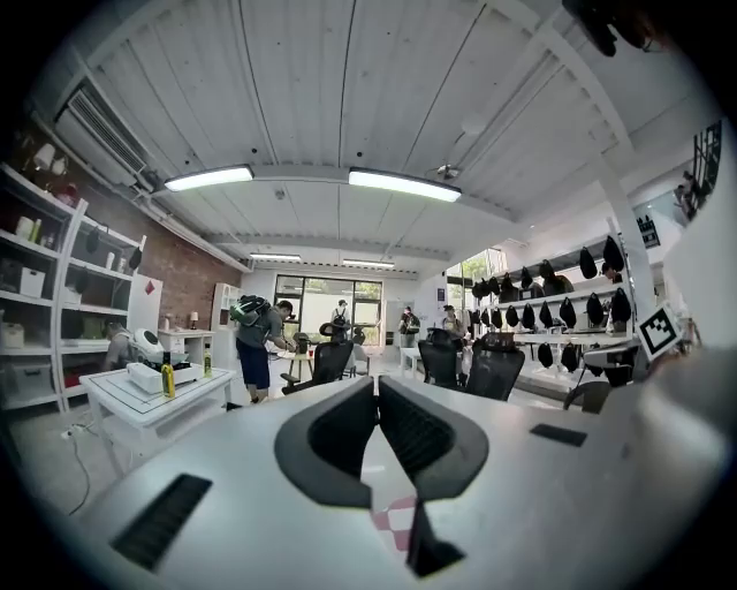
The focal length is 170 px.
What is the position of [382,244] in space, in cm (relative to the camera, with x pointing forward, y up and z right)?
(374.3, 106.0, 22.0)

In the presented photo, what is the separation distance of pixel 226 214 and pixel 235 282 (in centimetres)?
270.9

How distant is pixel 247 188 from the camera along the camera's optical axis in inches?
74.39

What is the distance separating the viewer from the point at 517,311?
1785 mm

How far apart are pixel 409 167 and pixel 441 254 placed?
8.662 ft

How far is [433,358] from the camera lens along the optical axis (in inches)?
62.50

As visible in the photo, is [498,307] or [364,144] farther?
[498,307]

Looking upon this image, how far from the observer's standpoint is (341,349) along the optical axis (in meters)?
1.574

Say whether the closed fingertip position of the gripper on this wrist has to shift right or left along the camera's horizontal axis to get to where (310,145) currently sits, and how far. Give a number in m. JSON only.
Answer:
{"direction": "left", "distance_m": 0.649}

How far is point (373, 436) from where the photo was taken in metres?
1.493

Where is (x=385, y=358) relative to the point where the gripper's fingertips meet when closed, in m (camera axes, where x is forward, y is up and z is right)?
(4.349, -1.712, 0.320)

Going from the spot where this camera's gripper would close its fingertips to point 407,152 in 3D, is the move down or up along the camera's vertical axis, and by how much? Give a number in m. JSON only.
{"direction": "up", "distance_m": 1.514}

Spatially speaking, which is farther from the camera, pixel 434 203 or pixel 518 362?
pixel 434 203

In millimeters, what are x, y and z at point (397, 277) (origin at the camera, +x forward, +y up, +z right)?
(4755, 437, 691)

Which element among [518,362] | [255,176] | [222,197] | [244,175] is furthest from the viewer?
[222,197]

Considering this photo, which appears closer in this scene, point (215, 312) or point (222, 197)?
point (222, 197)

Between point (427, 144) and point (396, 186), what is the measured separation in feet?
1.808

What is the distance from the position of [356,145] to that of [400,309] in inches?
149.67

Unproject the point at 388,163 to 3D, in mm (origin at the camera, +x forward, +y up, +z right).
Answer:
(1661, 1442, 174)

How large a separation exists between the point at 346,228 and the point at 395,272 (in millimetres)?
2095

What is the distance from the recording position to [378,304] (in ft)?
15.100

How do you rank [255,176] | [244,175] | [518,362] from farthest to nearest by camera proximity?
[255,176] > [244,175] > [518,362]

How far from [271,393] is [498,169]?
166.57 inches

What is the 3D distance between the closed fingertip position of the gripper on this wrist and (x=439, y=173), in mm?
1839

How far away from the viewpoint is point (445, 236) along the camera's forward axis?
10.562ft

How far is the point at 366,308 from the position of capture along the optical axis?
180.10 inches

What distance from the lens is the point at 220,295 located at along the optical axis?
11.661 ft
